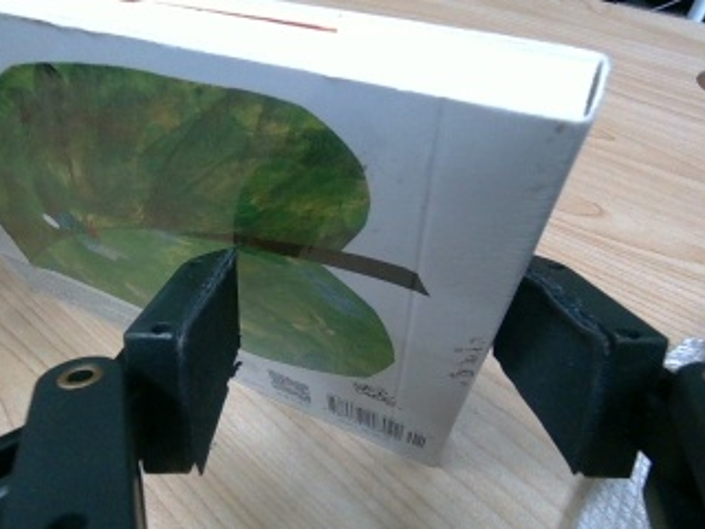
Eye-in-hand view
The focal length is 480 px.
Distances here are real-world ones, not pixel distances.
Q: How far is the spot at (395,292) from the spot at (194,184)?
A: 0.039 m.
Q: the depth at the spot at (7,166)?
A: 0.118 m.
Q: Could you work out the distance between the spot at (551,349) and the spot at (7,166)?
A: 0.134 m.
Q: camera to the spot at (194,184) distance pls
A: 0.081 m.
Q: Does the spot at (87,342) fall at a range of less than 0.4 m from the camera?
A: Yes.
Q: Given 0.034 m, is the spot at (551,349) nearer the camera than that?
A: No.
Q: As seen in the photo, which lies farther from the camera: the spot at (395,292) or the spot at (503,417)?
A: The spot at (503,417).
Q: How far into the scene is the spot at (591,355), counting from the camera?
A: 0.072 m.
